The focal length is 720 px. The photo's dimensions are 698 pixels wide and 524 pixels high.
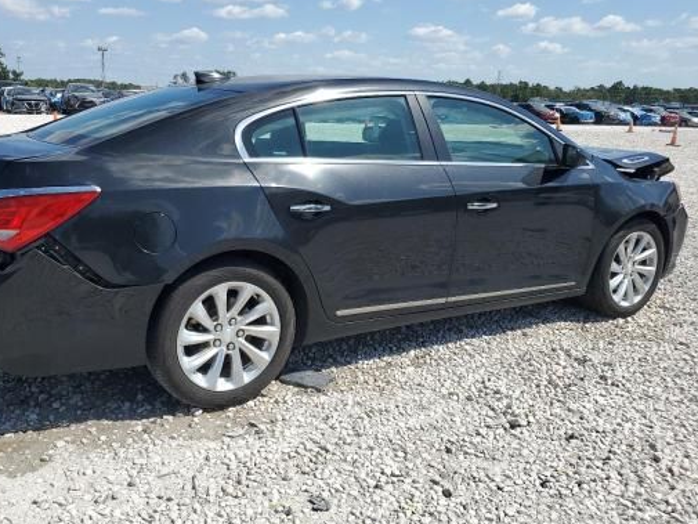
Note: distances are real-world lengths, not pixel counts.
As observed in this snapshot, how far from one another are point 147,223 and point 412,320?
170 centimetres

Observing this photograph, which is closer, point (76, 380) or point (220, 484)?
point (220, 484)

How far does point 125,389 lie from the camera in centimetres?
369

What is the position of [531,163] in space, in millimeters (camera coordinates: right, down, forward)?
(1142, -616, 4542)

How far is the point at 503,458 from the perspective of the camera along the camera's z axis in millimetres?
3250

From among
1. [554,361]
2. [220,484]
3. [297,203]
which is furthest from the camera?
[554,361]

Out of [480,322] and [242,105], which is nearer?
[242,105]

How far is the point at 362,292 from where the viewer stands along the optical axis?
3.87m

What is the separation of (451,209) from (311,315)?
103 centimetres

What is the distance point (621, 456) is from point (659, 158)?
3.05m

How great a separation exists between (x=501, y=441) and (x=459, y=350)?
1.11 meters

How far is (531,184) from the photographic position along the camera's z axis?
4.45m

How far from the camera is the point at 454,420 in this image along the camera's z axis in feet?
11.7

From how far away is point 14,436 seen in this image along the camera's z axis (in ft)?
10.5

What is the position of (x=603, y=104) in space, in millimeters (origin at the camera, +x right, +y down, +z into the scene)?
(17461, -10848, 50018)

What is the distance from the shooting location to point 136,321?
126 inches

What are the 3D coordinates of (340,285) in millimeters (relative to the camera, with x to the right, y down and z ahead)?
(-45, 123, 3774)

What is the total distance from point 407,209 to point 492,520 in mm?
1716

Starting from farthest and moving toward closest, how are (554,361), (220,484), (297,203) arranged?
1. (554,361)
2. (297,203)
3. (220,484)

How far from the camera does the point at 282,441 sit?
3.29 m

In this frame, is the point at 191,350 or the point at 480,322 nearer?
the point at 191,350

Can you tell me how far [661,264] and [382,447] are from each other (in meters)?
3.09

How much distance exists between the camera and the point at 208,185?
3304mm
